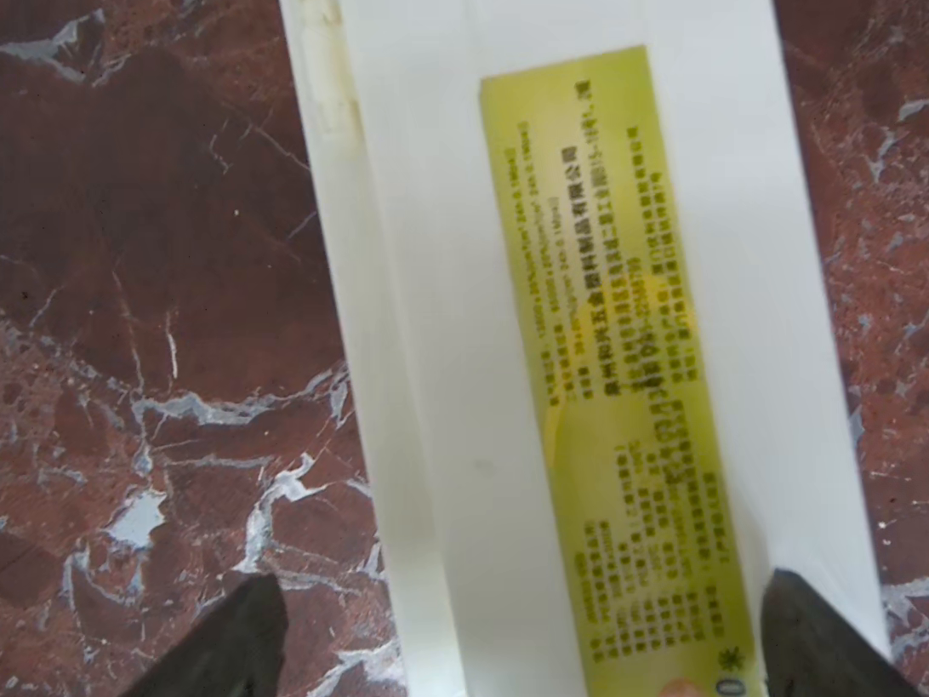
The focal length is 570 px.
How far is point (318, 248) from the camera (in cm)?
18.9
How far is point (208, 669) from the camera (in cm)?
7.4
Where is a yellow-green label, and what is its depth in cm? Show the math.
Pixel: (574, 138)
Edge pixels: (544, 451), (712, 419)
Apparent size = sqrt((712 - 544)**2 + (451 - 419)**2) = 171 px
Actual size ~ 3.0 cm
Distance = focal length * actual size / apparent size = 570 * 3.0 / 171 = 10.0 cm
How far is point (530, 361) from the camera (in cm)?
10.0
